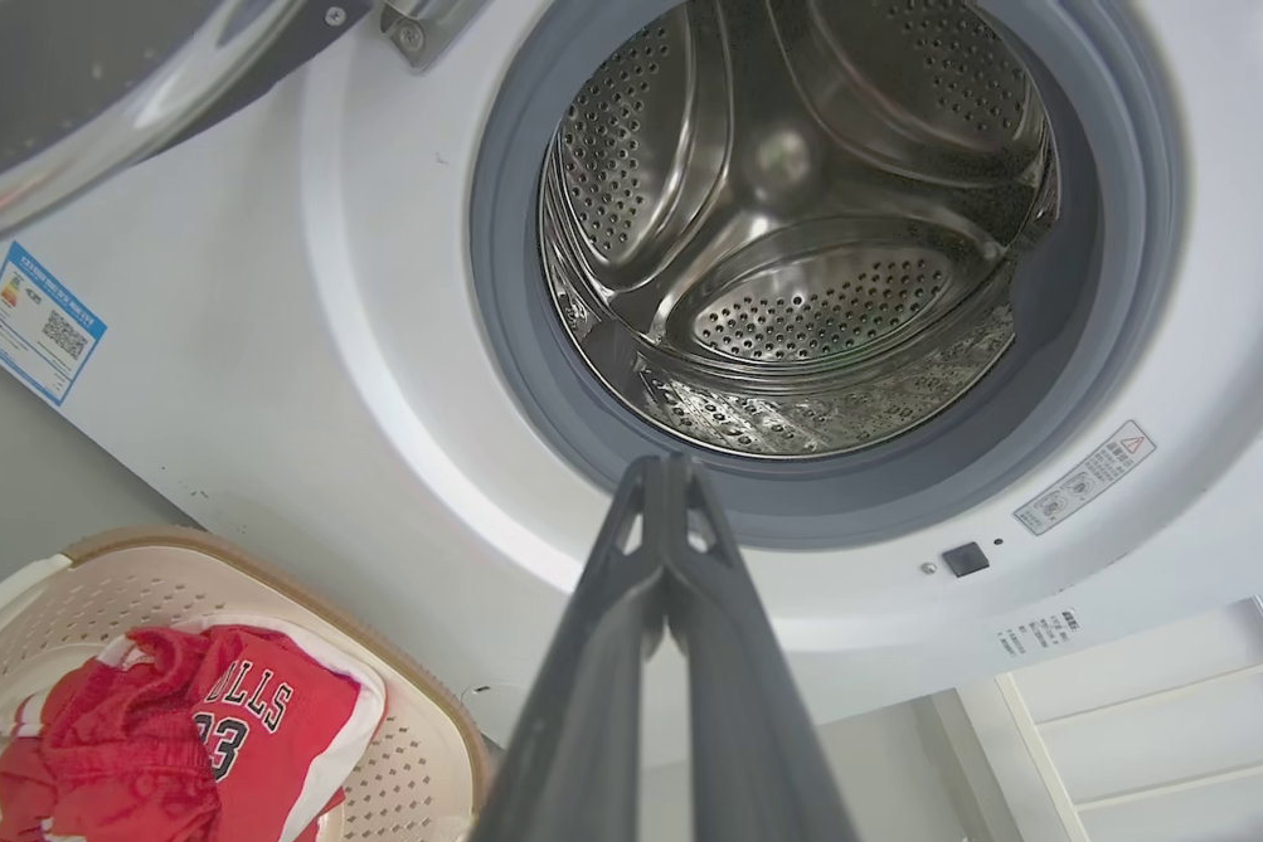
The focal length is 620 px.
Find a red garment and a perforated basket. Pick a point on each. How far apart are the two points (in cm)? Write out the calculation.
Red garment: pixel (203, 725), depth ≈ 33.6 cm
Perforated basket: pixel (141, 577), depth ≈ 36.0 cm
Difference in the image plane ≈ 9.4 cm
Depth difference = 36.0 - 33.6 = 2.4 cm
Distance = √(difference in the image plane² + depth difference²) = √(9.4² + 2.4²) = 9.7 cm
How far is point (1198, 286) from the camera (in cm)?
28.3
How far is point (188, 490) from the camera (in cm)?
44.8
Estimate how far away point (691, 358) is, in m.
0.782
